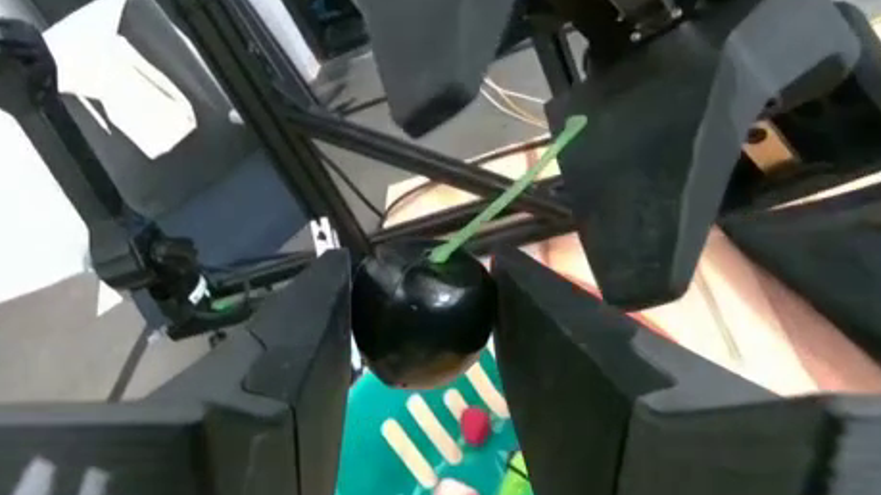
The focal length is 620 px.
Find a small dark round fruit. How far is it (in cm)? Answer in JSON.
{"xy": [419, 309], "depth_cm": 9.5}
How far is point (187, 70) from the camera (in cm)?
182.3
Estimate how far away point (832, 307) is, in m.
0.421
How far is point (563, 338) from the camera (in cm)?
7.3
